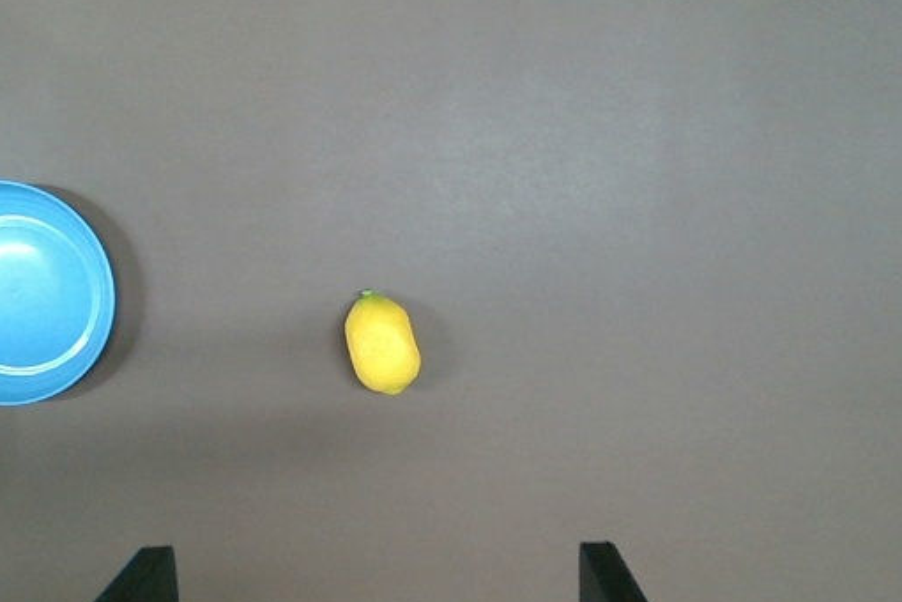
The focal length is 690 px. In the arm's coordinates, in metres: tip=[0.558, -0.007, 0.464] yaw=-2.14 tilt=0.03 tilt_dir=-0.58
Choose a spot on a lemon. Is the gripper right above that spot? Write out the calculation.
Lemon: at (382, 344)
Where the gripper would land: (407, 332)
Gap right in the picture ≈ -0.021 m
Gap up in the picture ≈ -0.008 m
Picture right, in the arm's axes = (cos(yaw), sin(yaw)) = (cos(-2.14), sin(-2.14)) = (-0.539, -0.842)
Picture up, in the arm's axes = (-sin(yaw), cos(yaw)) = (0.842, -0.539)
Move = gap right × picture right + gap up × picture up = -0.021 × (-0.539, -0.842) + (-0.008) × (0.842, -0.539) = (0.005, 0.022) m
Target = tip + move = (0.558, -0.007) + (0.005, 0.022) = (0.563, 0.015) m
Length of the move = √(0.005² + 0.022²) = 0.023 m
Lined up (within 0.02 m)? 0.023 ≥ 0.02, so no
